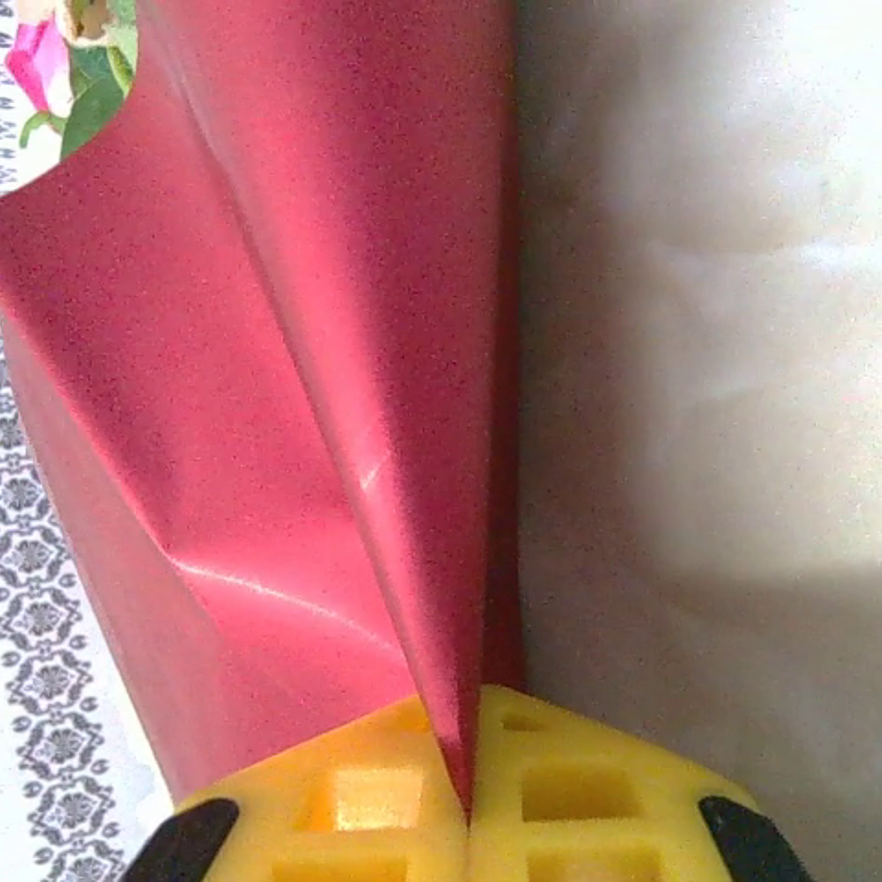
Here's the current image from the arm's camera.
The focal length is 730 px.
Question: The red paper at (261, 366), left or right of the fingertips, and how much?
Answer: 3.6 cm left

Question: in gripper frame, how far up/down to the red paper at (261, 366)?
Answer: 3.0 cm up

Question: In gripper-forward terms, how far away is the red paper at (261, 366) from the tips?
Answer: 5.3 cm

